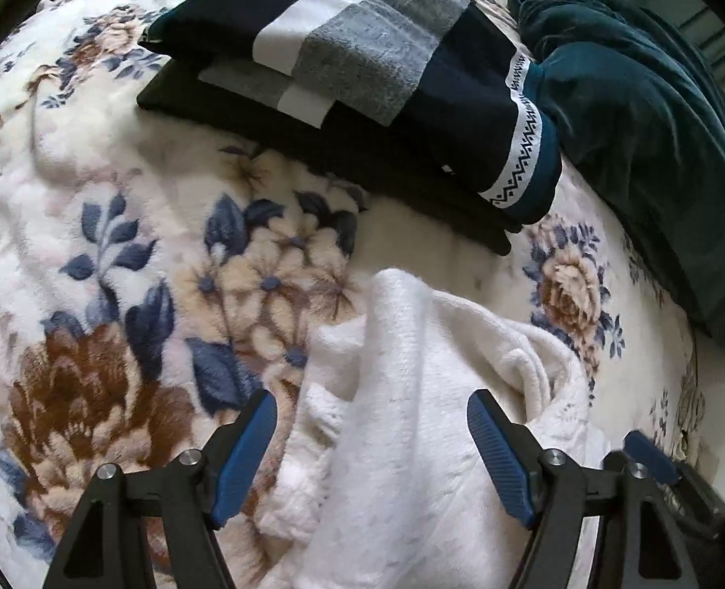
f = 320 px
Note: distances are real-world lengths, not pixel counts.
point (270,90) → point (354,334) length ... 6.2 inches.
farthest of point (296,357) and point (536,230) ... Point (536,230).
point (330,308) distance to camera ... 6.9 inches.
point (525,135) distance from lens ... 6.9 inches.
sensor-to-point (270,90) distance ... 6.4 inches.
more distant: point (354,334) or point (534,280) ... Point (534,280).
